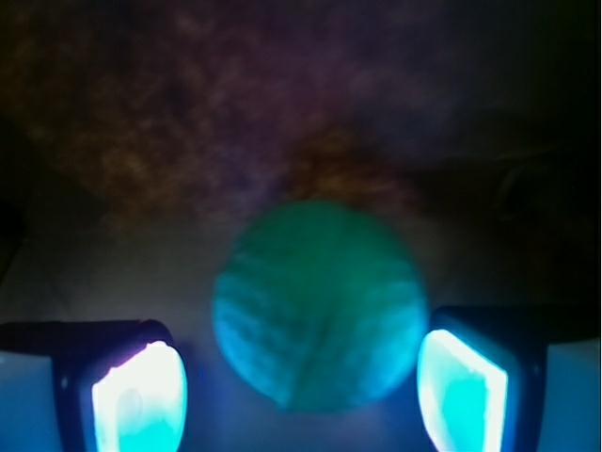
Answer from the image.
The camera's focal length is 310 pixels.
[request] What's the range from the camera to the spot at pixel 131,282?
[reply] around 89 millimeters
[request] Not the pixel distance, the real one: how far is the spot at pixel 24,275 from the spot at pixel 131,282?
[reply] around 36 millimeters
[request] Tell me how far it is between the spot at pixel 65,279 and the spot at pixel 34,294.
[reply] around 12 millimeters
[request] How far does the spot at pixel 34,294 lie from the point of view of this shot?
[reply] around 89 millimeters
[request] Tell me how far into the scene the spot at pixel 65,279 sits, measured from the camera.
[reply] around 89 millimeters
